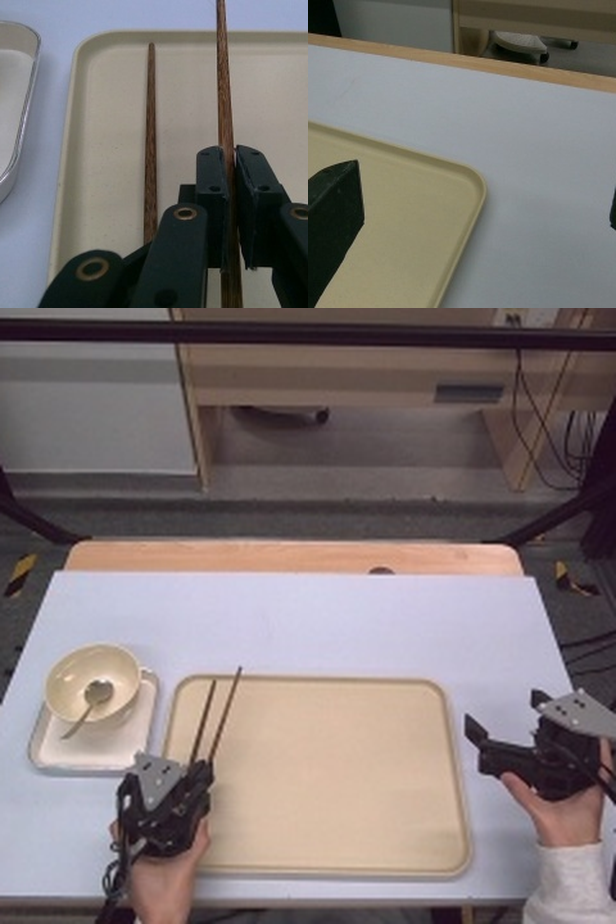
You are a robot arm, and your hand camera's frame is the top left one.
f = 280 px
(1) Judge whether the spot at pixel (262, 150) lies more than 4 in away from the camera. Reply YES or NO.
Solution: YES
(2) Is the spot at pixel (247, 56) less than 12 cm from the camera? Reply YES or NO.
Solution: NO
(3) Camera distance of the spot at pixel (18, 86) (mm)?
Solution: 189 mm
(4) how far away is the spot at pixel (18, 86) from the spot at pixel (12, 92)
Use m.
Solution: 0.006 m
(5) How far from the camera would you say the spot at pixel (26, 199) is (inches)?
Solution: 5.6 in
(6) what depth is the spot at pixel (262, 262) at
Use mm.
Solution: 75 mm
